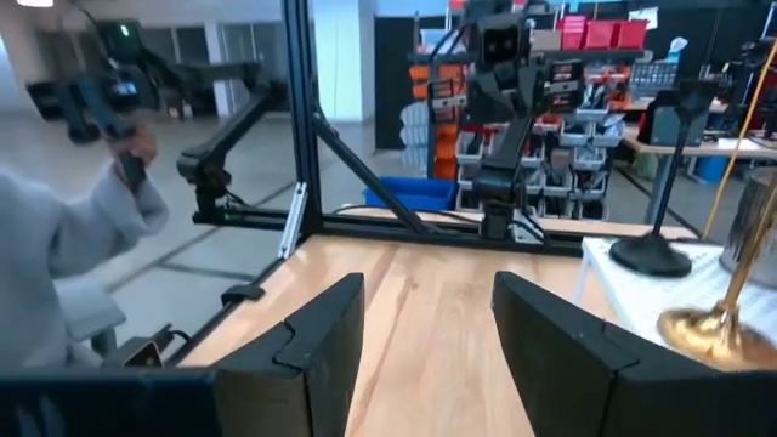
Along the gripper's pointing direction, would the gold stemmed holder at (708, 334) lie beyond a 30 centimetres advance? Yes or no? No
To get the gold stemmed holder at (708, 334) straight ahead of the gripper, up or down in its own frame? Down
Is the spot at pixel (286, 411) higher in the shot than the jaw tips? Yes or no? No
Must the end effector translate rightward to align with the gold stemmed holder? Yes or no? Yes
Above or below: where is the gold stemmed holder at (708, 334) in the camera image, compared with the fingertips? Below
